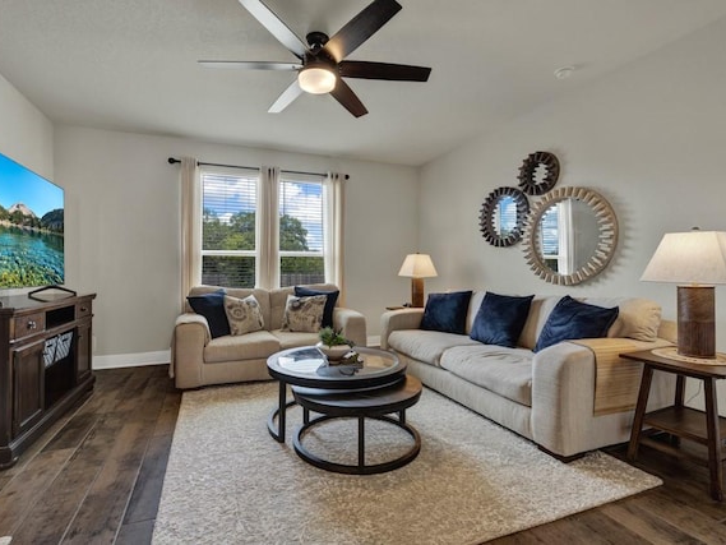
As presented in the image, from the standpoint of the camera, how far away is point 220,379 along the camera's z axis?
134 inches

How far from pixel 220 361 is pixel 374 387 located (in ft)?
5.92

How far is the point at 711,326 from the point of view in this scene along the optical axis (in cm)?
215

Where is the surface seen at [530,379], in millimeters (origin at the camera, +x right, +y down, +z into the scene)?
(1025, 661, 2370)

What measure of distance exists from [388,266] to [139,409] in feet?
11.6

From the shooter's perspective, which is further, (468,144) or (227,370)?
(468,144)

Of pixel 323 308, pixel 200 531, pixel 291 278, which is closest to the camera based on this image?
pixel 200 531

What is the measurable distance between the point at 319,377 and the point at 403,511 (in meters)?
0.80

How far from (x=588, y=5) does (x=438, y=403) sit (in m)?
2.83

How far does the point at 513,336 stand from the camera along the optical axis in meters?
3.20

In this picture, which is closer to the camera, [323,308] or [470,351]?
[470,351]

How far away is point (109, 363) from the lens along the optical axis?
13.3 ft

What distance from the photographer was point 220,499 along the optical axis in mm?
1784

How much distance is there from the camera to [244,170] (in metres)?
4.60

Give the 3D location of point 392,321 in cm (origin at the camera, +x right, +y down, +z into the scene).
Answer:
(30, 51, 400)

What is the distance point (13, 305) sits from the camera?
2211mm

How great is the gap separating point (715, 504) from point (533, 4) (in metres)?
2.76

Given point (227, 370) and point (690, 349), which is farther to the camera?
point (227, 370)

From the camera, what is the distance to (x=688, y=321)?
7.18 ft

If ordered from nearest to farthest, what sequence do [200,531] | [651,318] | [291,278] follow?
[200,531] < [651,318] < [291,278]

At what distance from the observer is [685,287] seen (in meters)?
2.21

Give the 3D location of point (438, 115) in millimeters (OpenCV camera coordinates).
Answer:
(749, -1579, 3831)

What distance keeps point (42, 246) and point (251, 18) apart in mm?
2426
